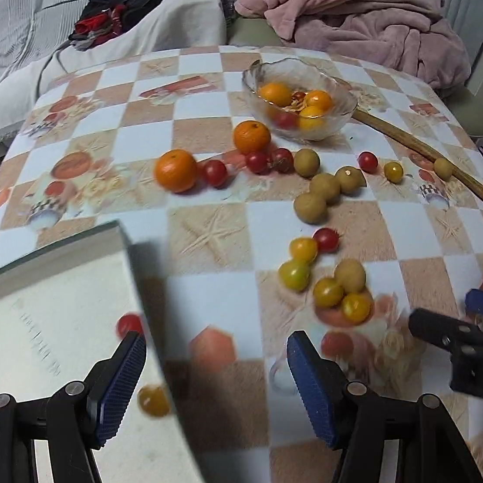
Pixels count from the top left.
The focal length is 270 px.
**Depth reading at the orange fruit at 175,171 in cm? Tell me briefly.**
20.6 centimeters from the camera.

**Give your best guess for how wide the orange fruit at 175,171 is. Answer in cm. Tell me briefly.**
Just about 3.6 centimeters.

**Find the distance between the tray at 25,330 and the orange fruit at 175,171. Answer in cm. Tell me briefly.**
Straight line: 18.2 centimeters.

